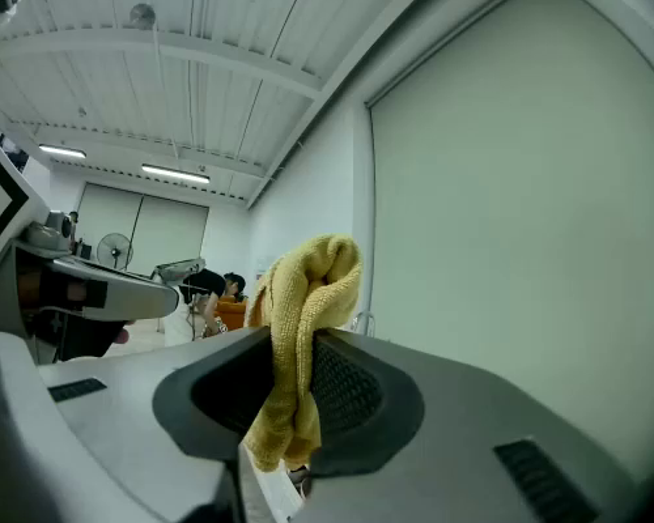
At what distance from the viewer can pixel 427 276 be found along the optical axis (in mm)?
894

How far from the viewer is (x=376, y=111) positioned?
129.0 cm

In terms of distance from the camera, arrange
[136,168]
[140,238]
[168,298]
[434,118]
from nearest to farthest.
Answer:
[168,298] < [434,118] < [136,168] < [140,238]

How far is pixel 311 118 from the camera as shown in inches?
65.53

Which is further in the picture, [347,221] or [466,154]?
[347,221]

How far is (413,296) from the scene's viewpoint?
0.939m

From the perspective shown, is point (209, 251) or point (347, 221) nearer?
point (347, 221)

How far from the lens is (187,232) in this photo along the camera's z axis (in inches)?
129.53

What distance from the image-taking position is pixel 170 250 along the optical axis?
3.117 metres

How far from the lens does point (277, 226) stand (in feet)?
7.432

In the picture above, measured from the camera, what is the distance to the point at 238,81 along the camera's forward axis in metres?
1.339

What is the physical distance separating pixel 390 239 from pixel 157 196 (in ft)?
14.295

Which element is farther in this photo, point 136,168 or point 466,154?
point 136,168

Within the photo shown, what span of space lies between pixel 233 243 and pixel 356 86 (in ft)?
11.198

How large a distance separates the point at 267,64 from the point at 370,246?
1.675 m

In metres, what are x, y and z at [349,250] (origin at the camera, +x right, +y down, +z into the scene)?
(0.013, -0.006, 0.108)

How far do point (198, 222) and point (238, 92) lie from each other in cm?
278.1

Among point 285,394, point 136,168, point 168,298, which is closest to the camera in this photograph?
point 285,394

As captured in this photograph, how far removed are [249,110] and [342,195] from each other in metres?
1.634

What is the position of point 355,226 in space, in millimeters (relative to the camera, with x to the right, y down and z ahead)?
(172, -205, 1183)

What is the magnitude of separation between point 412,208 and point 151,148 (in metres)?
3.503

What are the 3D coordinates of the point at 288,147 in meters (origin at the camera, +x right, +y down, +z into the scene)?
(-0.436, -1.389, 2.116)

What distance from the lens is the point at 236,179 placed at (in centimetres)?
306.5
